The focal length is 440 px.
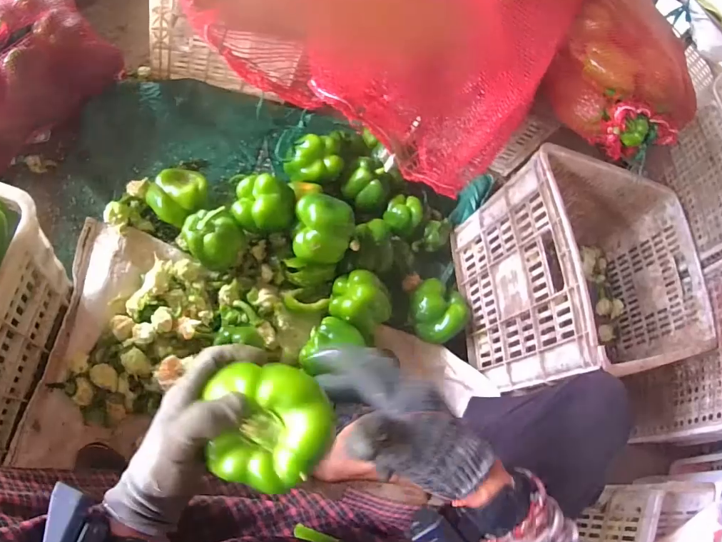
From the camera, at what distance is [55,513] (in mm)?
212

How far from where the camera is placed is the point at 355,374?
300 millimetres

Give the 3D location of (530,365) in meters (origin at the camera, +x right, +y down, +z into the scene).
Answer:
(0.267, 0.142, 0.633)

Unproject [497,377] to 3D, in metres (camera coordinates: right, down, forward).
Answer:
(0.238, 0.176, 0.708)

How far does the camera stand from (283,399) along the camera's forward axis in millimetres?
275

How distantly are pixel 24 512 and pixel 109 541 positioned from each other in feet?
0.335

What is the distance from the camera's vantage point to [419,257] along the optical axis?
817 mm

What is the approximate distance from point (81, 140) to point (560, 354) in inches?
35.91

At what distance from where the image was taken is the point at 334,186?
0.782m

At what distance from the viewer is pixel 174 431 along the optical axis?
0.820 ft

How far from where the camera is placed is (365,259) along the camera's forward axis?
0.749 meters

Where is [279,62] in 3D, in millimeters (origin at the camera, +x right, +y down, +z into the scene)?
(-91, -260, 497)

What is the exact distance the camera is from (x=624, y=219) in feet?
2.959

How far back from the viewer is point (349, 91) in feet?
1.642
